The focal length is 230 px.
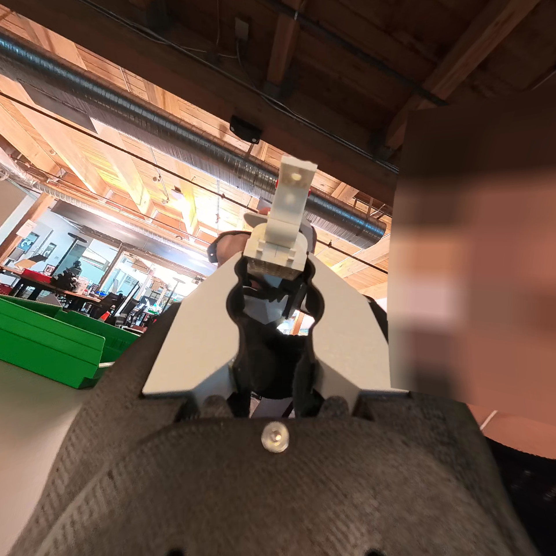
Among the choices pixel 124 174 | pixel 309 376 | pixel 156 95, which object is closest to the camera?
pixel 309 376

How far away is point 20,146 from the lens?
15.538 feet

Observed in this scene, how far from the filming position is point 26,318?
1.503ft

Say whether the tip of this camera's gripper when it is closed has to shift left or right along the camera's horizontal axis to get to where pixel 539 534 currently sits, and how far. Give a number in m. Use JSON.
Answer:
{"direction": "right", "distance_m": 0.177}

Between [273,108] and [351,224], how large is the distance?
1421 mm

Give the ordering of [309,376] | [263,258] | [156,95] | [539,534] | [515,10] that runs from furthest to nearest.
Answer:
1. [156,95]
2. [515,10]
3. [539,534]
4. [263,258]
5. [309,376]

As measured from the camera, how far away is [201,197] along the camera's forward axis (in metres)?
4.892

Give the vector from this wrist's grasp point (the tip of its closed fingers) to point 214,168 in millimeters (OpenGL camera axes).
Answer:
(-694, 1178, -2393)

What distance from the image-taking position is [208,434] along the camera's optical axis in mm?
50

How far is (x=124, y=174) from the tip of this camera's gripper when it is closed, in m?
5.587

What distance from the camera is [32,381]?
0.410 metres

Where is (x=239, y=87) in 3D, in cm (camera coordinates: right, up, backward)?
(-35.8, 178.1, -217.8)

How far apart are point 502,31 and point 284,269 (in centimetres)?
236.5

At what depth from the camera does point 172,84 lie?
214.3 cm

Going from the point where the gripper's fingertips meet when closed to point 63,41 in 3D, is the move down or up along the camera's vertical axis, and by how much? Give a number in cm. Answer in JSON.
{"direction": "up", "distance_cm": 259.9}

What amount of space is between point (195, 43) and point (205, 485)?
3177 millimetres

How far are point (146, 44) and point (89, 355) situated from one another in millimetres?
2822

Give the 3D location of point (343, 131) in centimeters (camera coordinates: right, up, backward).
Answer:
(66.4, 148.8, -236.1)

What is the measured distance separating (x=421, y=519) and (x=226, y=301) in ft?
0.253

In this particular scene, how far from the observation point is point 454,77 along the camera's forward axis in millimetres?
1656

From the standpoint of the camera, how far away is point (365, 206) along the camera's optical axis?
11.078 ft

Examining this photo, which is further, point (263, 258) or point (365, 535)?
point (263, 258)

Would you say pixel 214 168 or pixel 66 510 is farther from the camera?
pixel 214 168

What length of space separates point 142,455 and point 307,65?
286.4 cm

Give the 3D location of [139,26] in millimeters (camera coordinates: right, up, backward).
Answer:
(-1178, 2141, -1984)

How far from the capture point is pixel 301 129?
2.250 meters

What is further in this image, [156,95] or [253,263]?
[156,95]
